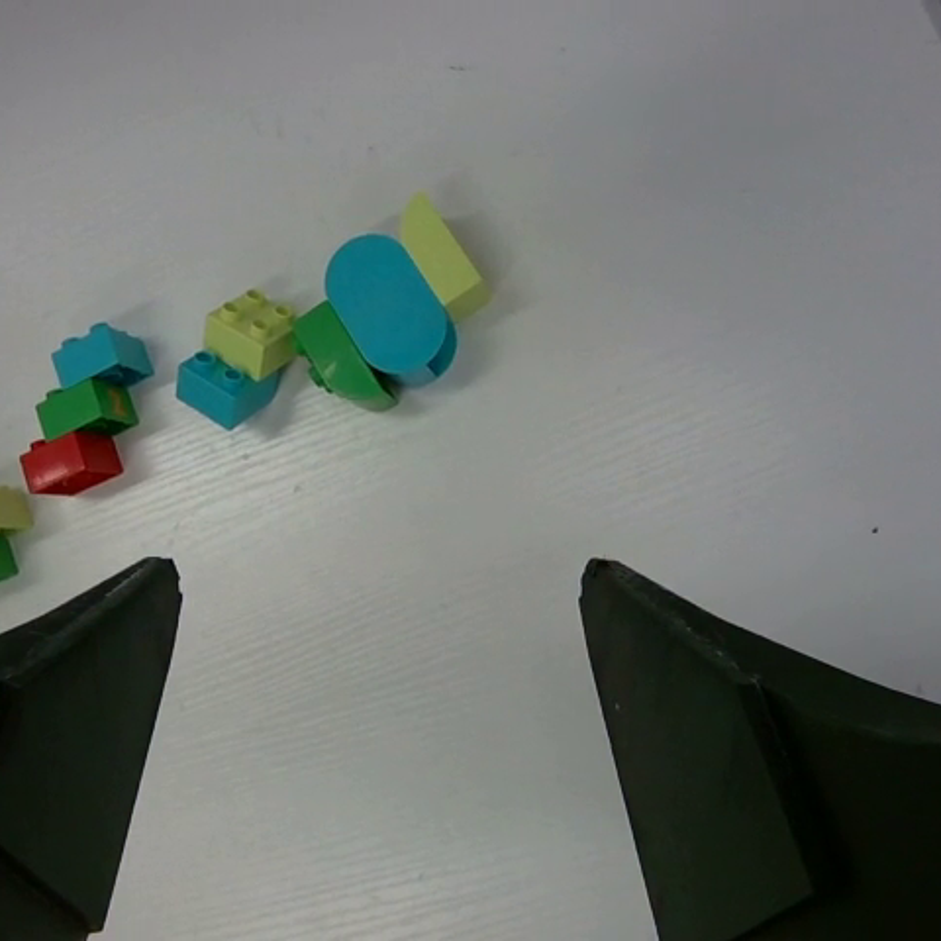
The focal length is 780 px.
Do you disagree or agree: the gripper isn't to the left of the light blue brick located at (218, 391) in the wrist camera image.
Agree
If the photo were flipped horizontally, which side would the green brick located at (89, 406) be on, left or right?
Right
